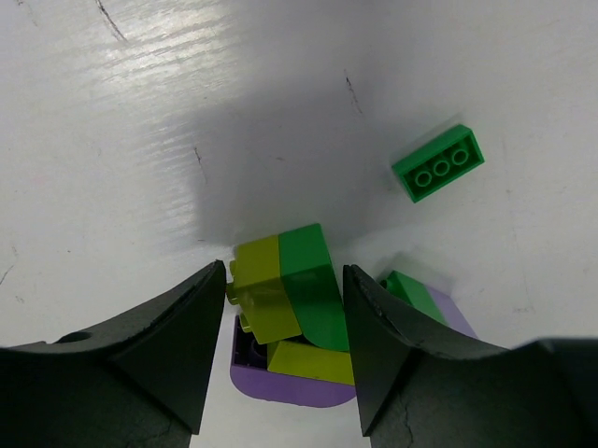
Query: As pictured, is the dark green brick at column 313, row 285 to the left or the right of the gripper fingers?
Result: right
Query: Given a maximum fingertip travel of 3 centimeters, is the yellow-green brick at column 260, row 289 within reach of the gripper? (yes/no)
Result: yes
